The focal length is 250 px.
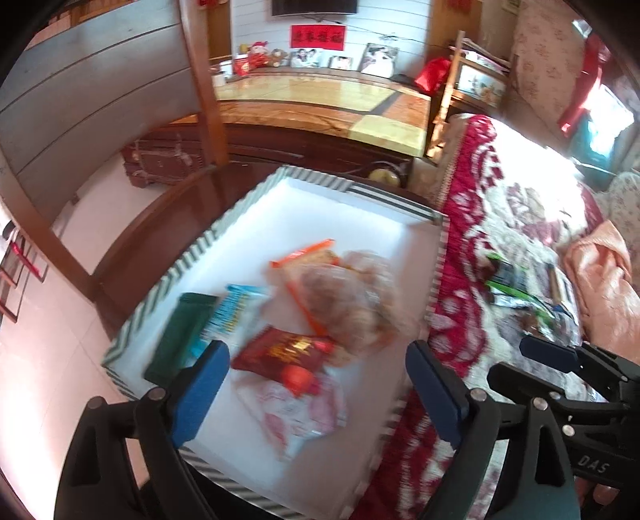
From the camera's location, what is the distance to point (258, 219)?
289mm

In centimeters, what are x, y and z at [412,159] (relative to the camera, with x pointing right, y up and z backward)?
(21.4, 26.1, -47.8)

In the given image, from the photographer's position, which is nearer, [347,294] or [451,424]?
[451,424]

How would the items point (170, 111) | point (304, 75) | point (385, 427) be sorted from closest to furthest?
1. point (385, 427)
2. point (170, 111)
3. point (304, 75)

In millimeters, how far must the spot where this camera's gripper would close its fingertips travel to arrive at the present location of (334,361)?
58

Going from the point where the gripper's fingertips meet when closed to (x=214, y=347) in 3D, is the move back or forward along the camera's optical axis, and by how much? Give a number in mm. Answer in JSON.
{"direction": "back", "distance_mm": 32}

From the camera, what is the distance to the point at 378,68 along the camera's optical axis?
128.7 centimetres

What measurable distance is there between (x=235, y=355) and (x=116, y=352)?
11.7 centimetres

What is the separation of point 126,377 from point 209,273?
0.14 metres

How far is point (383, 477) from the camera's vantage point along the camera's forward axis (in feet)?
0.48

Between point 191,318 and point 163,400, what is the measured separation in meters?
0.14

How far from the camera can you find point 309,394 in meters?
0.16

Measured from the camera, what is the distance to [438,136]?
1141mm

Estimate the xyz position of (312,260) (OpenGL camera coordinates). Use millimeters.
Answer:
(-4, 14, -231)

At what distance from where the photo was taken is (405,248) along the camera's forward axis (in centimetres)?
27.0

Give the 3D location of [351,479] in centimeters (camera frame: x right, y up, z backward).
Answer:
(2.6, -15.1, -13.4)

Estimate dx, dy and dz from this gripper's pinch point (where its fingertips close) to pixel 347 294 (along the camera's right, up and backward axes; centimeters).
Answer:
(2.1, 2.2, -3.3)

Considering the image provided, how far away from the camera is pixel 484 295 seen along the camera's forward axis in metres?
0.25

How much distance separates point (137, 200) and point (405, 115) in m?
1.34

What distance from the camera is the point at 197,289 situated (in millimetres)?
230

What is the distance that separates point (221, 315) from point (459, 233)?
1.102 ft

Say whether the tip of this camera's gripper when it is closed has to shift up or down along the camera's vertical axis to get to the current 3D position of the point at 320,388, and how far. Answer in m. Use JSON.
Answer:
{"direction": "down", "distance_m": 0.045}

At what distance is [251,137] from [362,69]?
4.951 feet

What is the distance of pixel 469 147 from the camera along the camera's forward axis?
1.288ft

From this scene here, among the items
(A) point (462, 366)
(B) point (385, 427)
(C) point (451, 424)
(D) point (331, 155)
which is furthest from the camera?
(D) point (331, 155)

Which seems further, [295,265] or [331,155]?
[331,155]

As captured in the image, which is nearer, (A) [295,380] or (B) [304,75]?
(A) [295,380]
